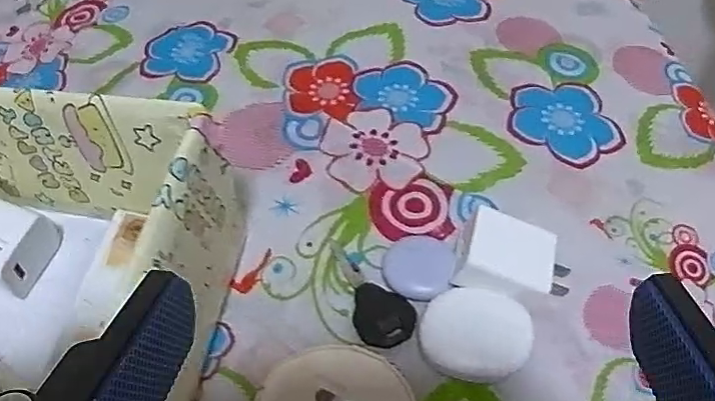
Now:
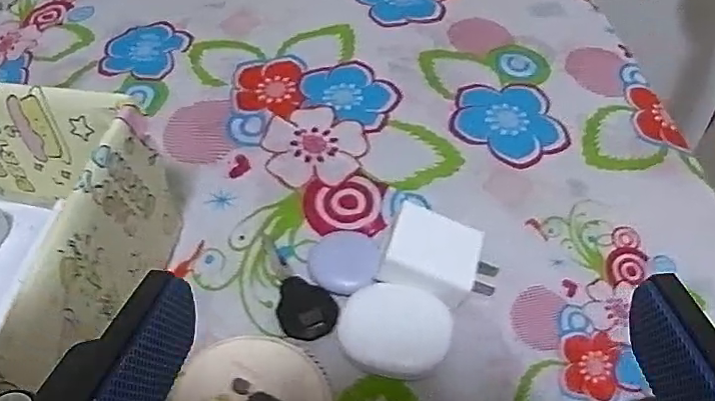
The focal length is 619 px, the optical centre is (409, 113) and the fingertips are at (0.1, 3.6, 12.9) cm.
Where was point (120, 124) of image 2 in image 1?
[195, 135]
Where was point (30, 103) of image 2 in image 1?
[89, 112]
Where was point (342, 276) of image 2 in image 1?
[418, 282]
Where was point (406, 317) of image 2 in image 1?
[486, 321]
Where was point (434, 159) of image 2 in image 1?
[495, 160]
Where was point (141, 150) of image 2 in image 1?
[214, 160]
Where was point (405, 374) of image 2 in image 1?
[487, 377]
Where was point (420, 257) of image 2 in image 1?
[496, 260]
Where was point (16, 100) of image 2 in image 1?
[73, 109]
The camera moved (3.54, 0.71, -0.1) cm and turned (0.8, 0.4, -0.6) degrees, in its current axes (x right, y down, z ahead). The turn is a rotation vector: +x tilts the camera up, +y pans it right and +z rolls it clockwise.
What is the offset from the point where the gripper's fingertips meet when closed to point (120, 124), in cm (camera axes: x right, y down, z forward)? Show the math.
Same point in image 1: (195, 135)
Lens distortion: too large to triangulate
Estimated depth ≈ 25.6 cm
Right of the camera ≈ -13.0 cm
Down from the camera ≈ 0.5 cm
Offset = (right, down, depth) - fingertips = (-13.0, 0.5, 25.6) - (0.1, 3.6, 12.9) = (-13.1, -3.1, 12.7) cm
If I closed now, would that point be between the fingertips? no
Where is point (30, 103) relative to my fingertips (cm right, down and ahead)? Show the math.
Same point in image 1: (89, 112)
Lens distortion: too large to triangulate
Estimated depth ≈ 27.1 cm
Right of the camera ≈ -19.2 cm
Down from the camera ≈ -0.5 cm
Offset = (right, down, depth) - fingertips = (-19.2, -0.5, 27.1) - (0.1, 3.6, 12.9) = (-19.3, -4.1, 14.2) cm
If I closed now, would that point be between the fingertips? no
